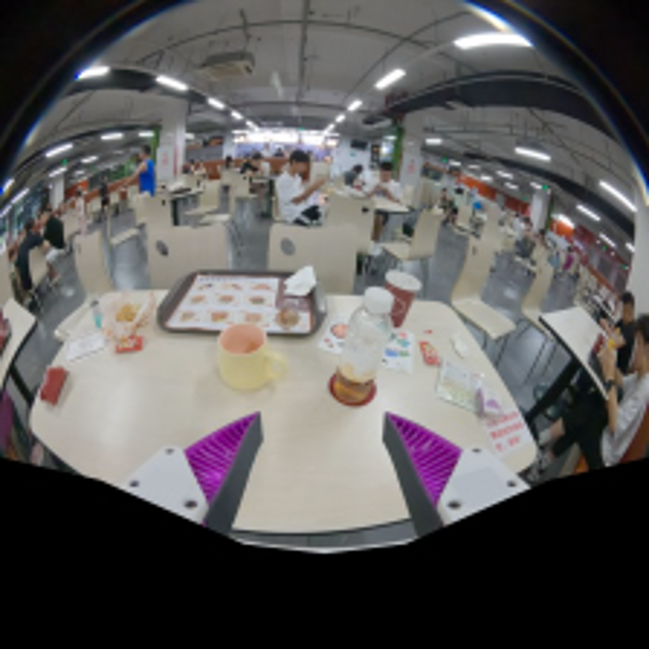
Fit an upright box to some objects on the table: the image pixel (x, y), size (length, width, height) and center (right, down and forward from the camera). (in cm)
yellow mug: [244, 357], [11.6, 9.5, 8.8], [-12.6, 6.0, 43.7] cm

